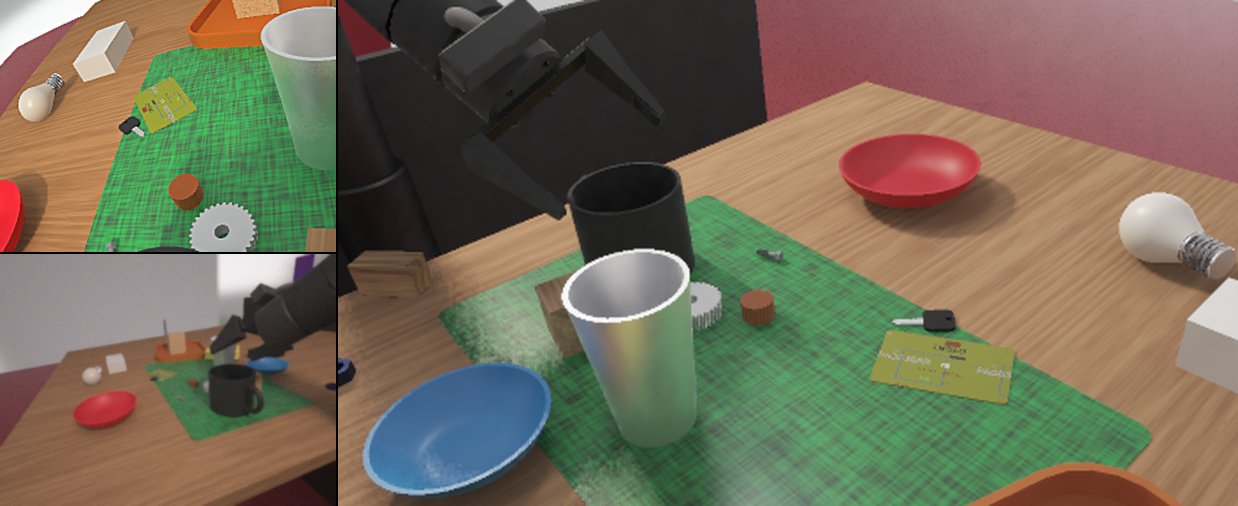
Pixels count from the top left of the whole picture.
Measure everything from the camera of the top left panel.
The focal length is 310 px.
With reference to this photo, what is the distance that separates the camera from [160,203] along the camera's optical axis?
24.4 cm

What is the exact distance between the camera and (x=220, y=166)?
24.7 centimetres

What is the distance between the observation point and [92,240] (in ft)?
0.793

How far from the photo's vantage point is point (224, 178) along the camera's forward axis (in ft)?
0.778

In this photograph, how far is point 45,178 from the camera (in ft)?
1.097

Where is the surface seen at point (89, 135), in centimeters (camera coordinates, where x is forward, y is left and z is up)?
(35.8, 9.3, -1.1)

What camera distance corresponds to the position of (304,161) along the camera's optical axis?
0.215m

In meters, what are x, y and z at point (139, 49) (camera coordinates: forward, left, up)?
(0.490, 0.047, 0.126)

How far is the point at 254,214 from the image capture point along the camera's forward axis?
203 millimetres

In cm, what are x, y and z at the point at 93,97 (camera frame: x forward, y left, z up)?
(42.7, 10.6, 4.1)

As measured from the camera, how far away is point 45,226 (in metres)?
0.277

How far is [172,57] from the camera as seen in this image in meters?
0.420
